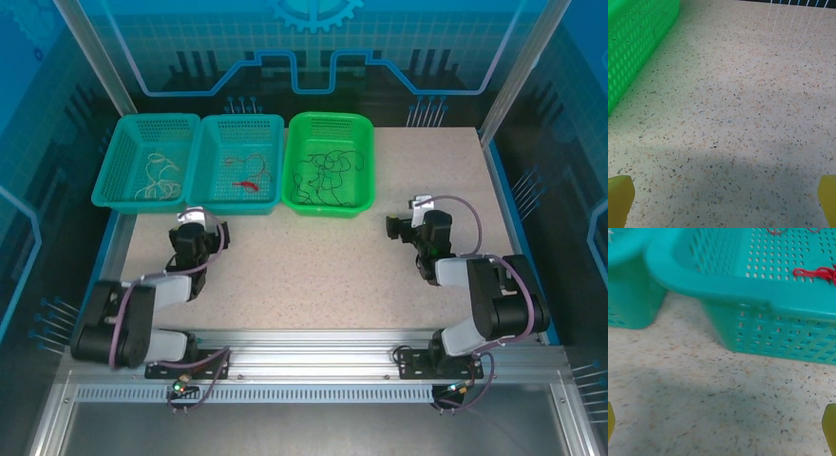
Looking at this photo, is pixel [817, 272] or pixel [820, 421] farther from where the picture was taken? -> Pixel [817, 272].
Estimate the distance that separates the speckled bench seen at [704, 380] and pixel [820, 421]. -> It's about 9.2 centimeters.
Give me the range from the camera to the speckled bench seen at [704, 380]. -> Roughly 17.5 centimeters from the viewpoint.
Depth to pixel [632, 326], please. -> Its depth is about 19.7 centimeters.
What's the distance to pixel [644, 339] from the camera position? -> Its depth is about 19.9 centimeters.
How far does pixel [802, 307] lie from the point of view of this shot? -> Estimated at 8.1 centimeters.
depth from camera for pixel [828, 411] -> Looks like 9.2 centimeters.
